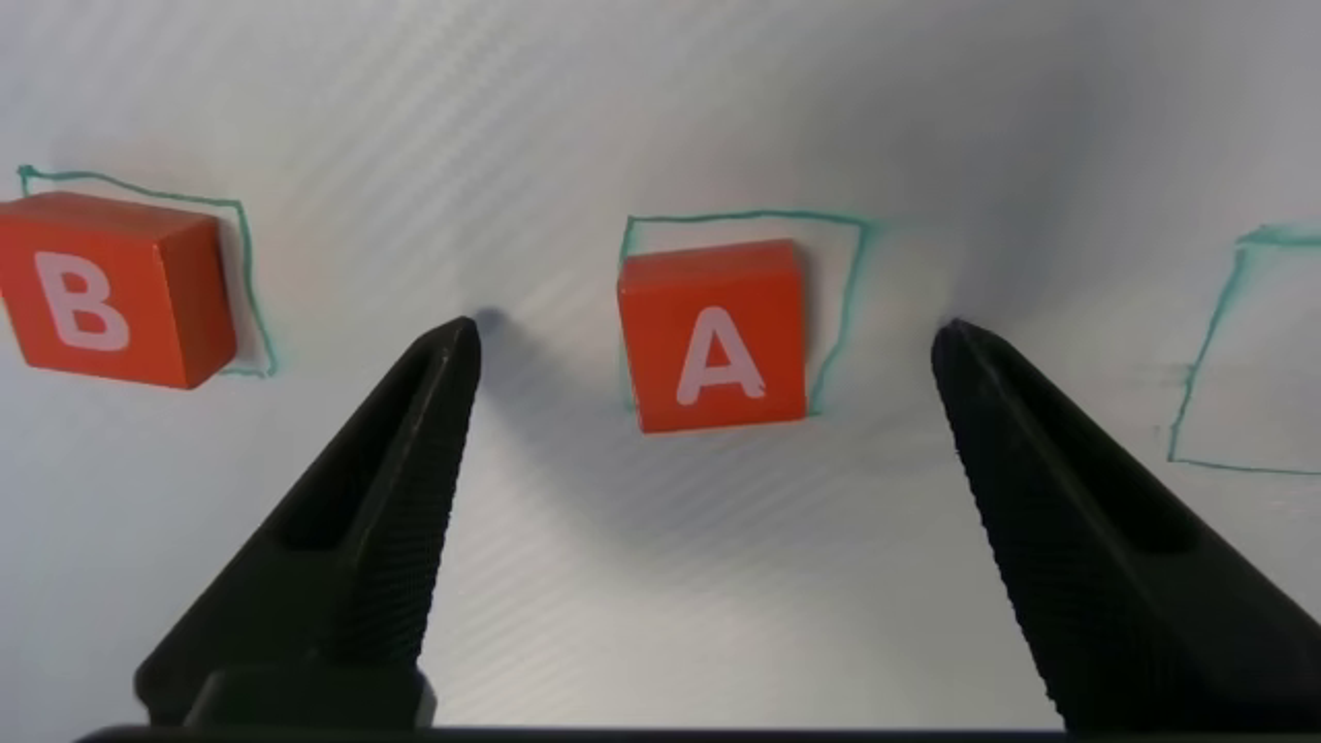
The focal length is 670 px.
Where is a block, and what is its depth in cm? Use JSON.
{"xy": [112, 275], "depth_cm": 11.1}
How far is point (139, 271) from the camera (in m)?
0.11
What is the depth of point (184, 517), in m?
0.15
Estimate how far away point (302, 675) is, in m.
0.07
